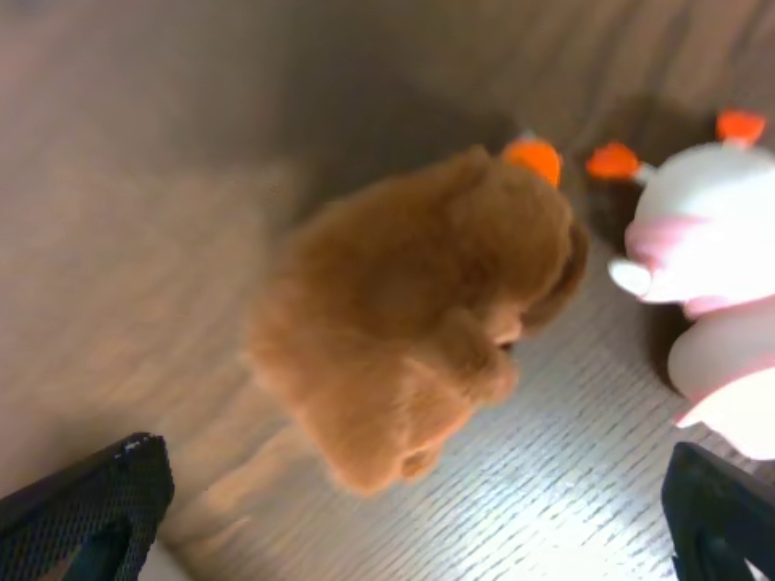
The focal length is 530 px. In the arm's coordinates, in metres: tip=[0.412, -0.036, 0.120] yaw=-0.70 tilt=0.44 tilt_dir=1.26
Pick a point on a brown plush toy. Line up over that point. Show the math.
Brown plush toy: at (415, 315)
Spot straight below the gripper: (444, 407)
Offset right in the image: about -0.008 m
Offset up in the image: about 0.026 m
Image right, in the arm's axes = (cos(yaw), sin(yaw)) = (cos(-0.70), sin(-0.70)) = (0.765, -0.644)
Image up, in the arm's axes = (-sin(yaw), cos(yaw)) = (0.644, 0.765)
Move = offset right * image right + offset up * image up = -0.008 * (0.765, -0.644) + 0.026 * (0.644, 0.765) = (0.011, 0.025) m
Target = tip + move = (0.412, -0.036) + (0.011, 0.025) = (0.423, -0.011) m
Length of the move = sqrt(0.011^2 + 0.025^2) = 0.027 m
Lined up to begin with (within 0.02 m)? 0.027 >= 0.02, so no
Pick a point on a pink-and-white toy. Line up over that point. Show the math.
Pink-and-white toy: at (746, 307)
Spot straight below the gripper: (444, 407)
Offset right in the image: about 0.093 m
Offset up in the image: about 0.028 m
Image right, in the arm's axes = (cos(yaw), sin(yaw)) = (cos(-0.70), sin(-0.70)) = (0.765, -0.644)
Image up, in the arm's axes = (-sin(yaw), cos(yaw)) = (0.644, 0.765)
Move = offset right * image right + offset up * image up = 0.093 * (0.765, -0.644) + 0.028 * (0.644, 0.765) = (0.089, -0.038) m
Target = tip + move = (0.412, -0.036) + (0.089, -0.038) = (0.501, -0.074) m
Length of the move = sqrt(0.089^2 + (-0.038)^2) = 0.097 m
Lined up to begin with (within 0.02 m)? 0.097 >= 0.02, so no
